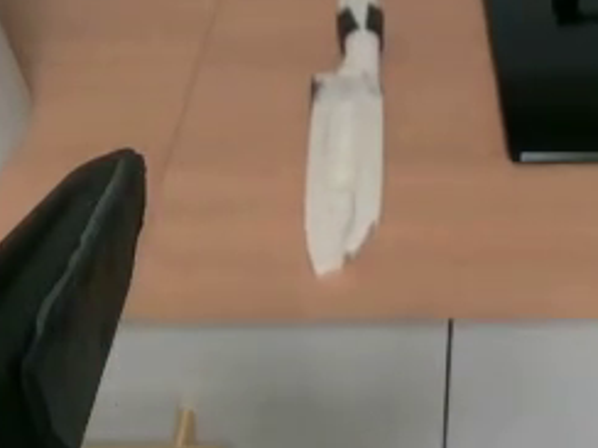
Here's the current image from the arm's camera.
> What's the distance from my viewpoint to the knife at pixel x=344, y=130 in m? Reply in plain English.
It's 0.449 m away.
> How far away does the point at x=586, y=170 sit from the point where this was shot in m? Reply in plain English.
Somewhere near 0.430 m.
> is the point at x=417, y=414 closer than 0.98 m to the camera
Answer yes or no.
Yes
